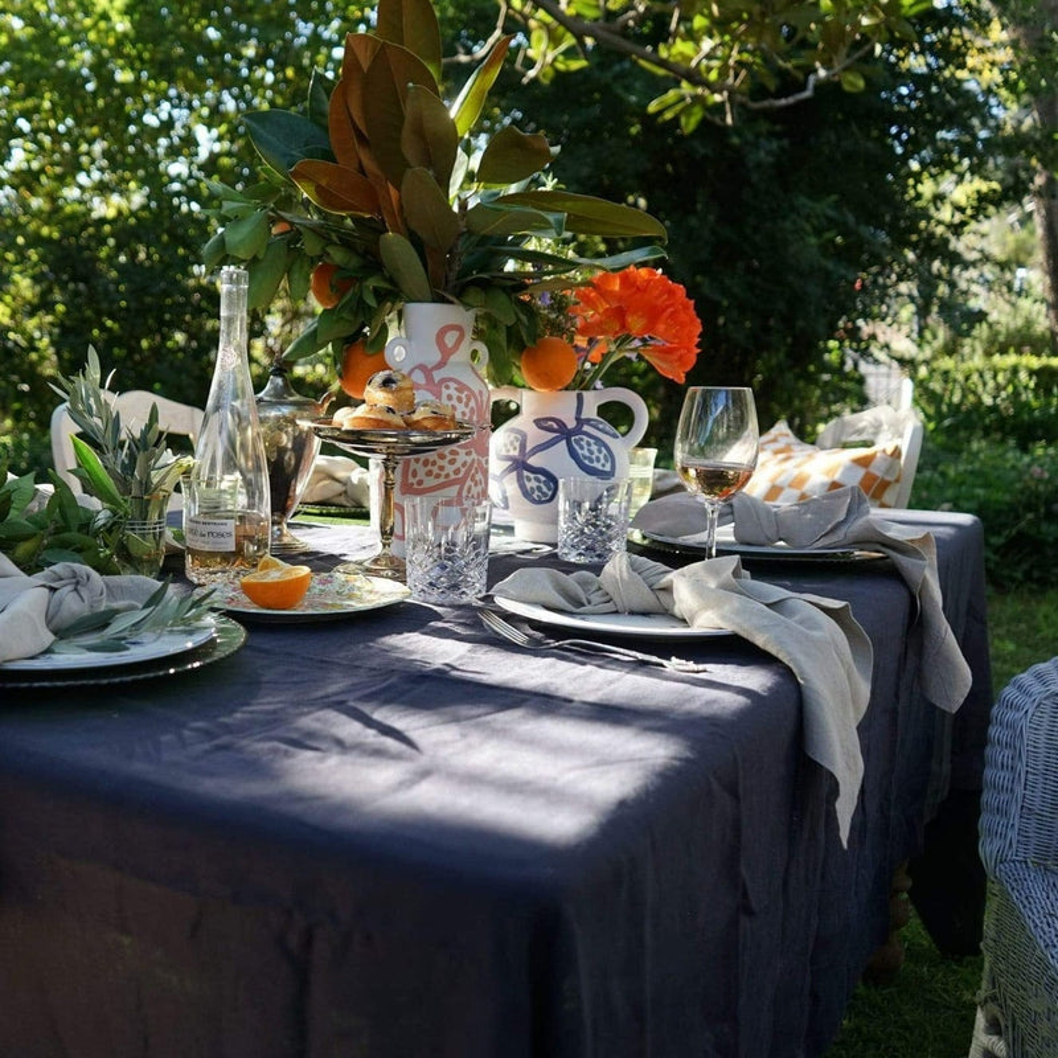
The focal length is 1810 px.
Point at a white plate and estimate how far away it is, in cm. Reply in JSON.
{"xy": [610, 623], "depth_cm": 163.2}
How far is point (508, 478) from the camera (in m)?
2.25
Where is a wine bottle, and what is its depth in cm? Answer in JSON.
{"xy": [229, 458], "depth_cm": 185.7}
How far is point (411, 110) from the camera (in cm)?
189.4
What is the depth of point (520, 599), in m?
1.69
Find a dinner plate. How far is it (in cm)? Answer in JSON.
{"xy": [766, 548], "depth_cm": 206.9}
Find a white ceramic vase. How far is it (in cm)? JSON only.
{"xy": [450, 384], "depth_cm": 199.6}
